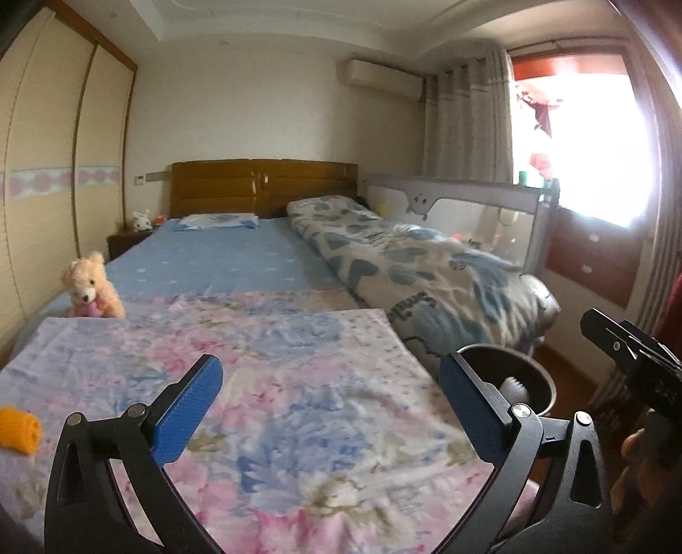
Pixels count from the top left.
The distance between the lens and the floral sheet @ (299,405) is 0.314 m.
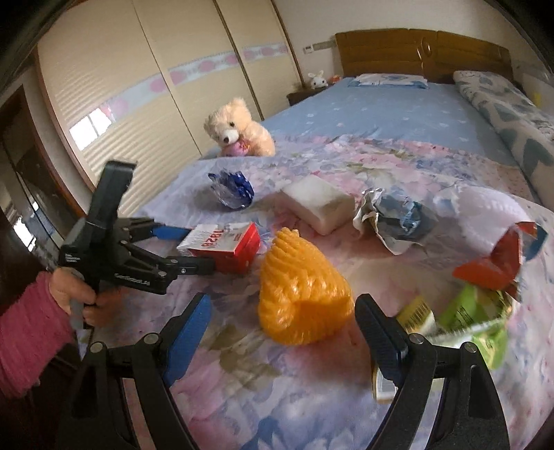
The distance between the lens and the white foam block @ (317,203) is 0.215 m.
